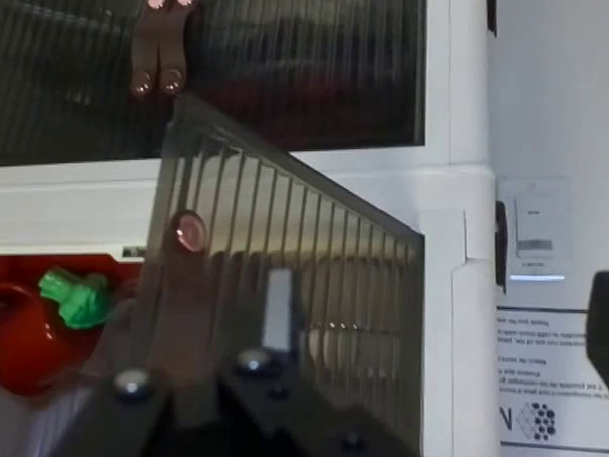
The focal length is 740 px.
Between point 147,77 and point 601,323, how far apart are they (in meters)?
0.456

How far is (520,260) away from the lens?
73.7cm

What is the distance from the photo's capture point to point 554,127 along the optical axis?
79.1cm

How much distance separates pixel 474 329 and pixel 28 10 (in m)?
0.460

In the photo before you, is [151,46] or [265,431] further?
[151,46]

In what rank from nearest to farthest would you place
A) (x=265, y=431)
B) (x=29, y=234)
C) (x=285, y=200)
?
(x=265, y=431)
(x=285, y=200)
(x=29, y=234)

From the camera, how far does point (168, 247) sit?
309mm

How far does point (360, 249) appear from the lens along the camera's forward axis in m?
0.418

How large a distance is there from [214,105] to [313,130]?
0.083 metres

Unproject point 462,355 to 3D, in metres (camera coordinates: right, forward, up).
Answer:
(0.087, 0.408, -0.070)

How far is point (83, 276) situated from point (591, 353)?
0.554 meters

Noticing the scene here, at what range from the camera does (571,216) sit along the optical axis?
74.0 cm

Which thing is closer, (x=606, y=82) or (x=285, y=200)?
(x=285, y=200)

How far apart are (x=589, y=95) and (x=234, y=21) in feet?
1.416

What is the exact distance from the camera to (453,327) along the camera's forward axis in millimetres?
416

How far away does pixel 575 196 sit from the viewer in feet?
2.457

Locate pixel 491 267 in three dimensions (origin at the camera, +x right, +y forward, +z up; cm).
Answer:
(11.0, 43.2, -2.3)

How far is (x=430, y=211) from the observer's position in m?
0.453

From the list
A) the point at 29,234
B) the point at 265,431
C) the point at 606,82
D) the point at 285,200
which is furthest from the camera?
the point at 606,82

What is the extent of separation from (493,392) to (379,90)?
21.8 cm

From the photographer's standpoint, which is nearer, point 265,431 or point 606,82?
point 265,431

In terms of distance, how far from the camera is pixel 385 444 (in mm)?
95

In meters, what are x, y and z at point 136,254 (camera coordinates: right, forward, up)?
(-0.116, 0.510, -0.018)
